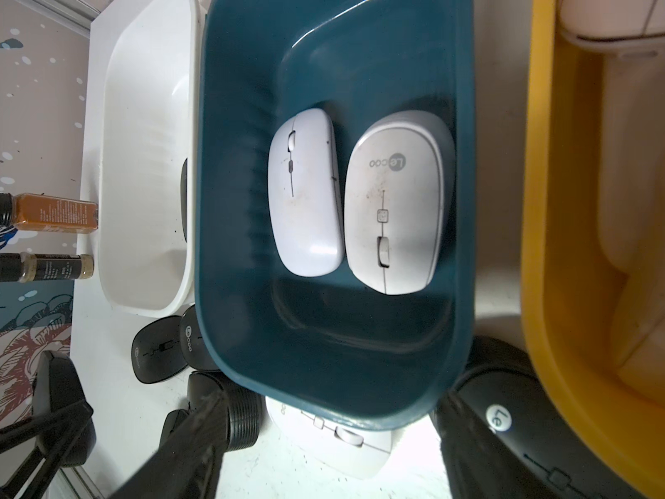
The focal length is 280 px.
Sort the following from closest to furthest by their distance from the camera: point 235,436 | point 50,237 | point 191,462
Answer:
point 191,462, point 235,436, point 50,237

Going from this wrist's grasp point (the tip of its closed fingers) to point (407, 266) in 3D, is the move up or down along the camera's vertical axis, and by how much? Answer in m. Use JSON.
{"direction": "up", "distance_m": 0.041}

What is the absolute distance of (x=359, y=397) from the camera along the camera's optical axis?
12.8 centimetres

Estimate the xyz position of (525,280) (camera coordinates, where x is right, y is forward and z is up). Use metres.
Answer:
(0.061, 0.088, -0.009)

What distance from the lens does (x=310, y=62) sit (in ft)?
0.702

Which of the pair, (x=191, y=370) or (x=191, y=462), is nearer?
(x=191, y=462)

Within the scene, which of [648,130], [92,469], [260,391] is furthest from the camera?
[92,469]

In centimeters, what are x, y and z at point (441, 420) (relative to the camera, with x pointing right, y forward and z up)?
(3.6, 9.3, -5.3)

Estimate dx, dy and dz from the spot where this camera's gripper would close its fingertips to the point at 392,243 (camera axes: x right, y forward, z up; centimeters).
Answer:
(3.2, 5.8, 5.3)

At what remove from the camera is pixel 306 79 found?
8.50 inches

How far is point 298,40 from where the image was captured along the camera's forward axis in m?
0.216

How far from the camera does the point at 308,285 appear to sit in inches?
8.31

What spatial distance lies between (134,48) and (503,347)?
38.8 cm

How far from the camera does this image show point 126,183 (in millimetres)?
293

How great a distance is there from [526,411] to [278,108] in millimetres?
239

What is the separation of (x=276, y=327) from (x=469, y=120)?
0.559 feet

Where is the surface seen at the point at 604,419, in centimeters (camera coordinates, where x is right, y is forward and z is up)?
(8.0, 8.3, -4.7)

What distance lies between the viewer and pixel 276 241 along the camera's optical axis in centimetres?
20.6

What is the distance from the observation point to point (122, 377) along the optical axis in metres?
0.385

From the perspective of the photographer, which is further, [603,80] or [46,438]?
[46,438]

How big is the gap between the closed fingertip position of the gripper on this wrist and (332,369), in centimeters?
6.5

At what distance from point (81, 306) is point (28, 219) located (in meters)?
0.162

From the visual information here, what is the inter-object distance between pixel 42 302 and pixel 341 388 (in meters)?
0.661

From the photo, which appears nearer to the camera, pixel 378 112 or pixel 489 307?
pixel 489 307

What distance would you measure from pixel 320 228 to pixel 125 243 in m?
0.234

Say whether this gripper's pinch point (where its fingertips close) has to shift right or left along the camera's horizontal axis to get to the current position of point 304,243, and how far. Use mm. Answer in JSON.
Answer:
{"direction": "left", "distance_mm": 19}

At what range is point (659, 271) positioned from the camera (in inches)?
3.46
